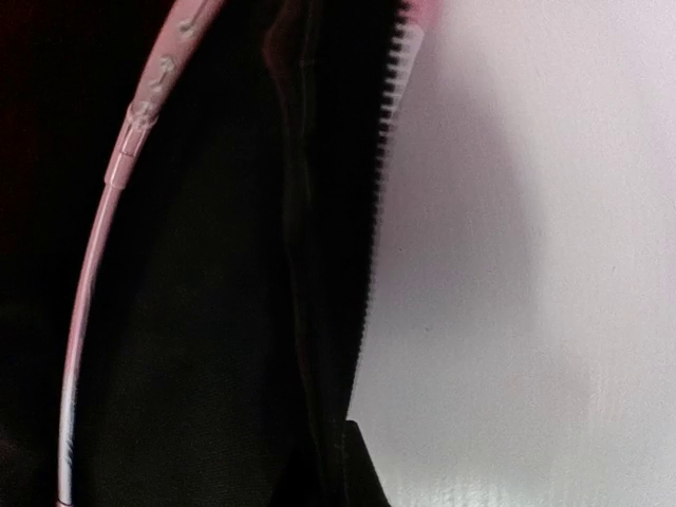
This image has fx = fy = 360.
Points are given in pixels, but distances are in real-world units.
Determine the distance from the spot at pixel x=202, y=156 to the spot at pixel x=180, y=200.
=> 16 mm.
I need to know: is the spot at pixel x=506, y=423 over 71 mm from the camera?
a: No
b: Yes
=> b
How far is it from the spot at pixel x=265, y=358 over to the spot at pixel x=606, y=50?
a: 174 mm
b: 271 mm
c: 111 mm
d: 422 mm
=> a
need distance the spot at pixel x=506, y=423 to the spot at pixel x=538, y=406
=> 12 mm.
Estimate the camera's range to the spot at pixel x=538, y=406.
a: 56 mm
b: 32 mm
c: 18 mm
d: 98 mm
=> d
